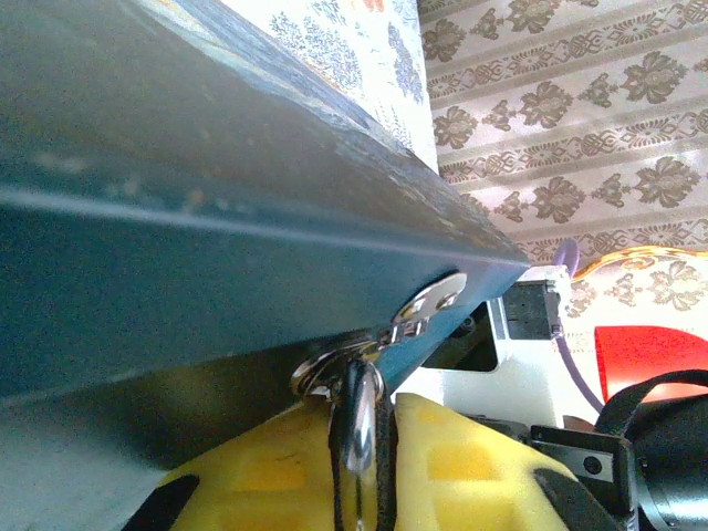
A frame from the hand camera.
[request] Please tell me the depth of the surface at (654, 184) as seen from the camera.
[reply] 0.581 m
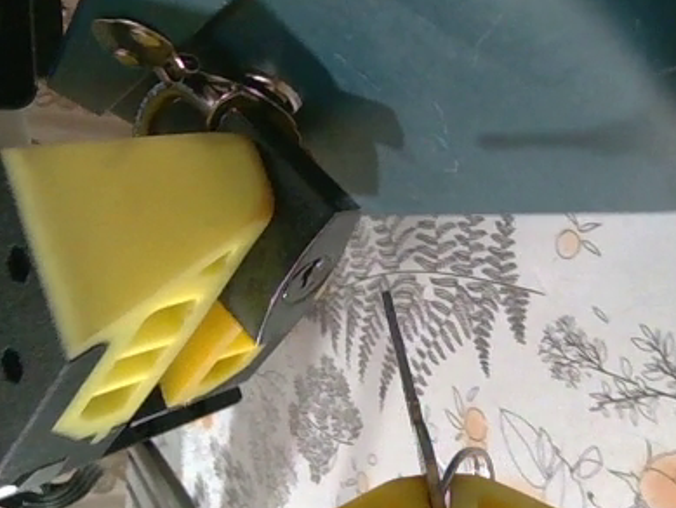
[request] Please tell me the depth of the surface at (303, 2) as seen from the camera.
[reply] 0.087 m
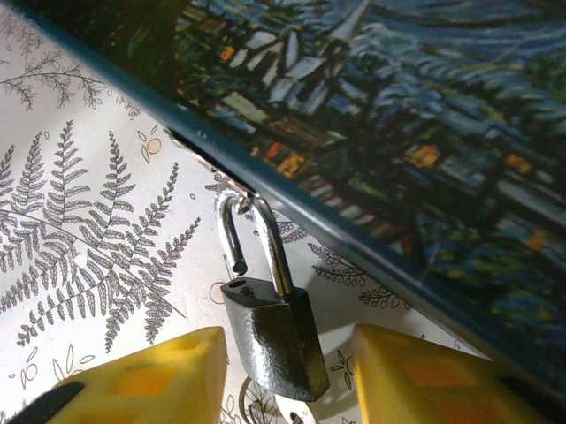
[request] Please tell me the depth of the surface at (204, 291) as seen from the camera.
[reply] 0.127 m
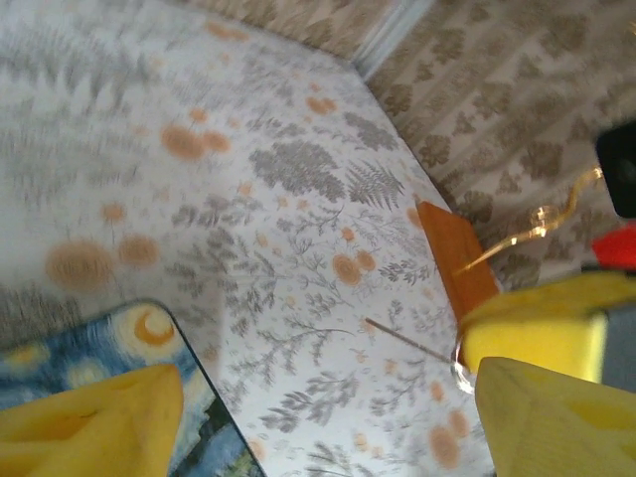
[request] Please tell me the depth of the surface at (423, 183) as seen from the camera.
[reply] 0.703 m
